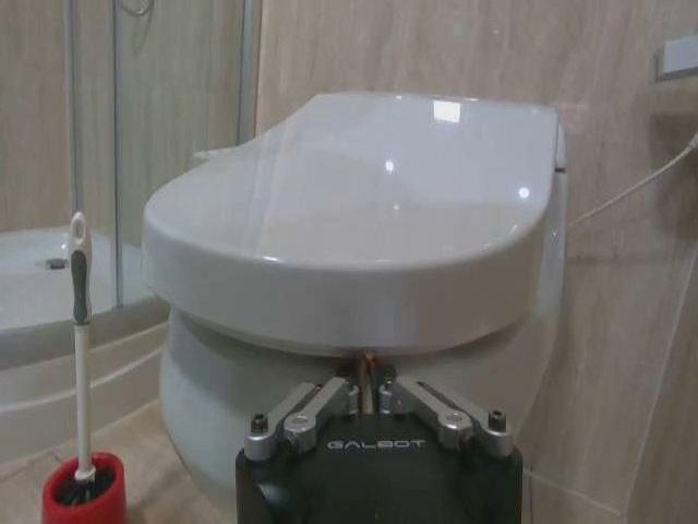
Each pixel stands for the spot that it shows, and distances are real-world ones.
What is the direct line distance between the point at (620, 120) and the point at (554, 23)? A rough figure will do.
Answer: Best guess: 19 centimetres.
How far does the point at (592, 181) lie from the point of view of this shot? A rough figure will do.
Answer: It's about 70 centimetres away.
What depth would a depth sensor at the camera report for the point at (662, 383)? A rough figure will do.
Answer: Its depth is about 64 centimetres.
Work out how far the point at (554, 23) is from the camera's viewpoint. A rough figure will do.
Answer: Maybe 71 centimetres.
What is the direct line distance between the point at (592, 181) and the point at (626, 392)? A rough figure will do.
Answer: It comes to 31 centimetres.
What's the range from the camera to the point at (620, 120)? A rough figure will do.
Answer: Looks like 68 centimetres.
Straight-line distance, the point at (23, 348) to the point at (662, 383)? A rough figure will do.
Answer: 117 centimetres
